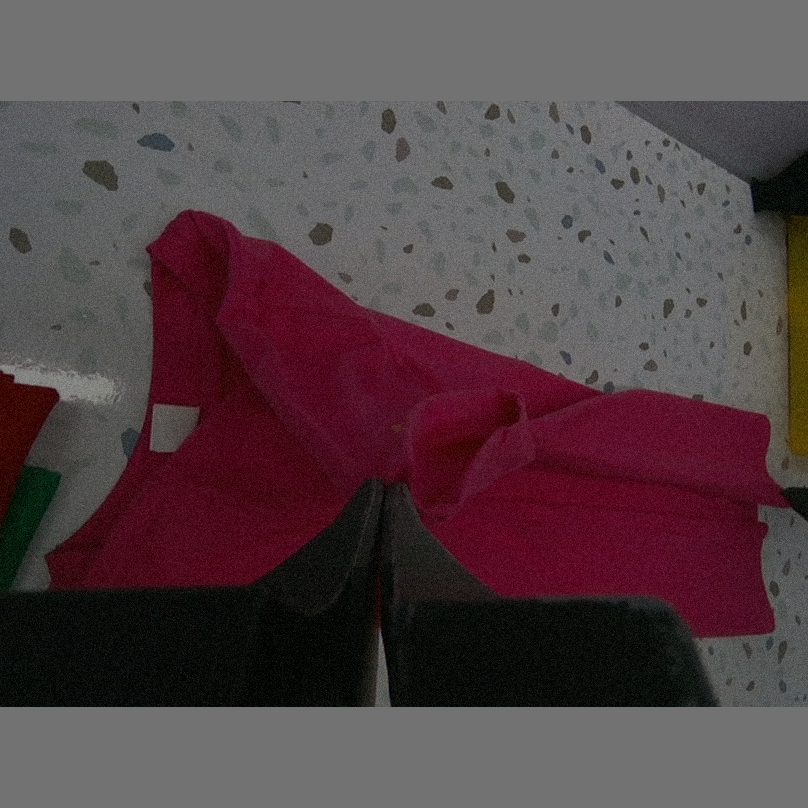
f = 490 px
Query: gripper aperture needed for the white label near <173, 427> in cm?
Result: About 2.2 centimetres.
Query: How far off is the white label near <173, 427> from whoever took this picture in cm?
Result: About 27.4 centimetres.
